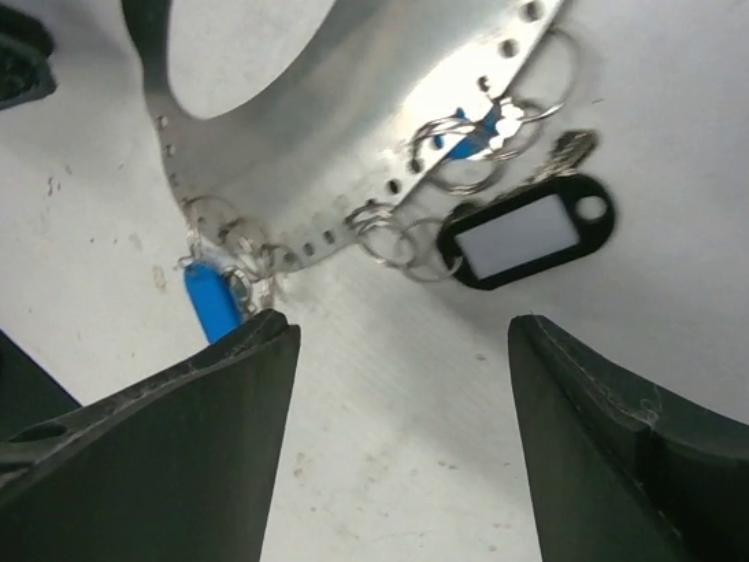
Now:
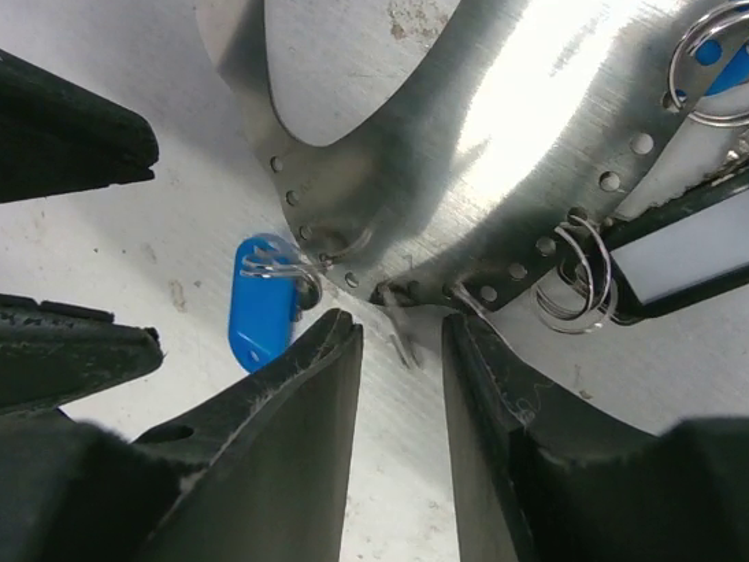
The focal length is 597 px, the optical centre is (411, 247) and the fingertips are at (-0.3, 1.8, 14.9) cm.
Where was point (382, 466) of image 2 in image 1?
[328, 425]
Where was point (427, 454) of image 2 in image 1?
[362, 411]
